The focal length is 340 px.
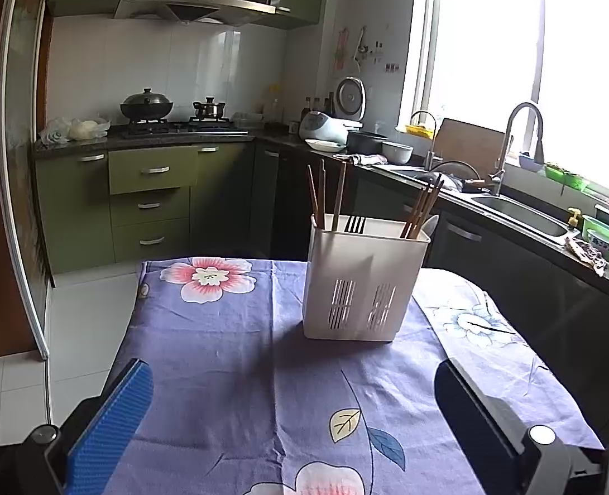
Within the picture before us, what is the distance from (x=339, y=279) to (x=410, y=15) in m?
1.867

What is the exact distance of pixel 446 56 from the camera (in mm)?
1601

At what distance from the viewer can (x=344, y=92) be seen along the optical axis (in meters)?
1.880

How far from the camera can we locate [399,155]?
151.1cm

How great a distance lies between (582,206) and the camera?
1.049 metres

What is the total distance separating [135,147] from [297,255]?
102.6 cm

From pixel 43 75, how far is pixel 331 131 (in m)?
1.778

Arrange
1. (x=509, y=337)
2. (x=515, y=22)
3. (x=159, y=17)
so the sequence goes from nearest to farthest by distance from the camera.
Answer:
(x=509, y=337), (x=515, y=22), (x=159, y=17)

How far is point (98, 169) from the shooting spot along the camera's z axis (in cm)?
150.3

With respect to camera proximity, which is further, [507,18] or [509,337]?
[507,18]

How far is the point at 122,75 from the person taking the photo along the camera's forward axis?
179.8 centimetres

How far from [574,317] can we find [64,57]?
274.7 centimetres

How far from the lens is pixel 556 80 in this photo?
1.123 metres

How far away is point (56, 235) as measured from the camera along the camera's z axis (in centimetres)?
149.8

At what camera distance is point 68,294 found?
1.577 metres

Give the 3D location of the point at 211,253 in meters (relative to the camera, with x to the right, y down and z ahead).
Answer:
(-0.591, 0.036, 2.141)

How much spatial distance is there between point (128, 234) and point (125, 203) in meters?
0.185

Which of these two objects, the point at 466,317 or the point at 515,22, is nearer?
the point at 466,317

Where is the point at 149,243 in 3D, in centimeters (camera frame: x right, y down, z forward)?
(-90.3, -3.5, 186.2)

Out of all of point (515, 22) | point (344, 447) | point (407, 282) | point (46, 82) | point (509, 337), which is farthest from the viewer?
point (46, 82)

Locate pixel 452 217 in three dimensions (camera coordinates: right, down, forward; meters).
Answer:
(0.469, -0.098, 1.013)

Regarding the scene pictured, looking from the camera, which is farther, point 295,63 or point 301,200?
point 295,63

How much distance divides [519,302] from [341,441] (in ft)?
2.635
